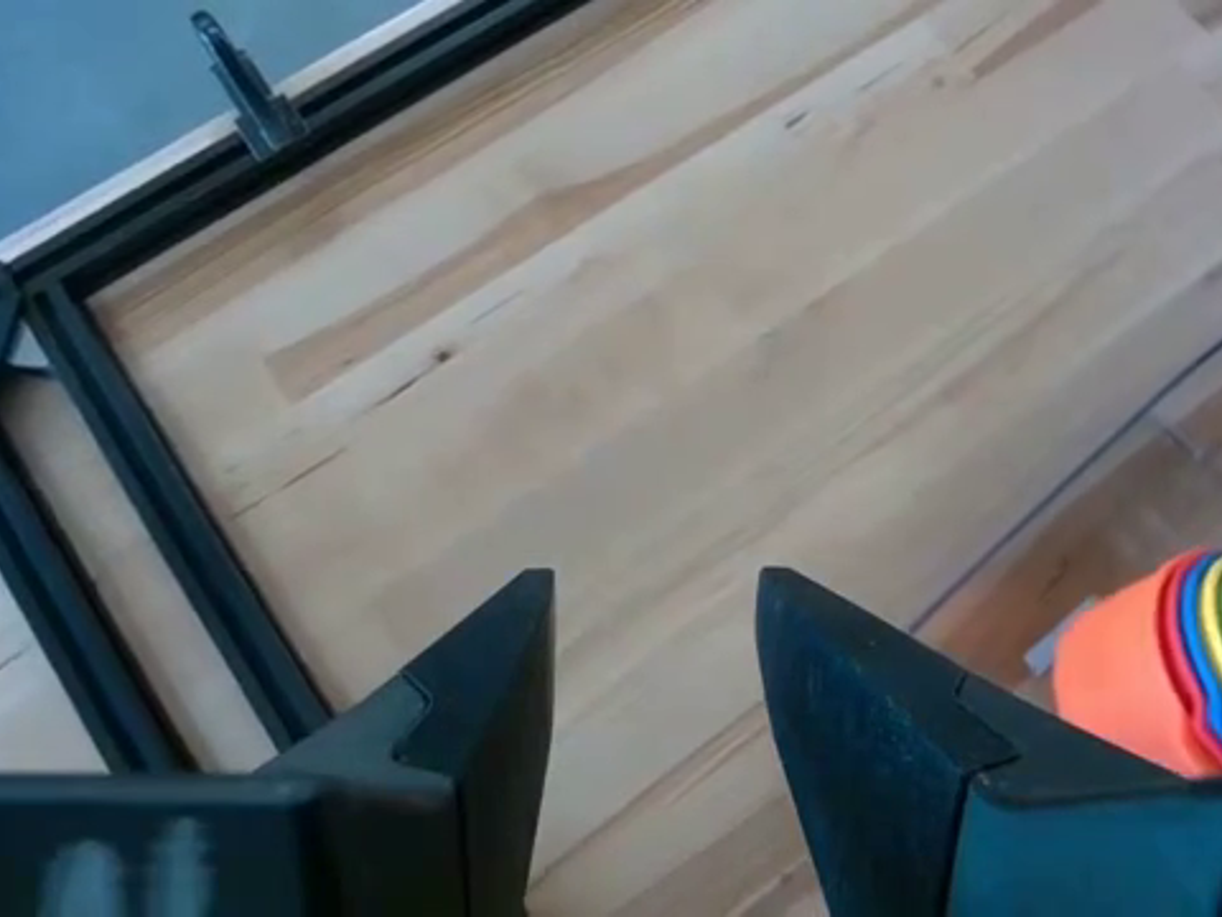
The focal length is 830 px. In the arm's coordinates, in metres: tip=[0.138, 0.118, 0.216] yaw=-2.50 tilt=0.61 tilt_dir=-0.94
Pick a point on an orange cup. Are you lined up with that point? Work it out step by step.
Orange cup: pixel (1121, 701)
Where the gripper would land if lowered straight down: (613, 660)
Gap right in the picture ≈ 0.169 m
Gap up in the picture ≈ -0.015 m
Picture right, in the arm's axes = (cos(yaw), sin(yaw)) = (cos(-2.50), sin(-2.50)) = (-0.801, -0.598)
Picture up, in the arm's axes = (-sin(yaw), cos(yaw)) = (0.598, -0.801)
Move = gap right × picture right + gap up × picture up = 0.169 × (-0.801, -0.598) + (-0.015) × (0.598, -0.801) = (-0.144, -0.089) m
Goal = tip + move = (0.138, 0.118) + (-0.144, -0.089) = (-0.006, 0.029) m
Length of the move = √((-0.144)² + (-0.089)²) = 0.169 m
Lined up (within 0.02 m)? 0.169 ≥ 0.02, so no
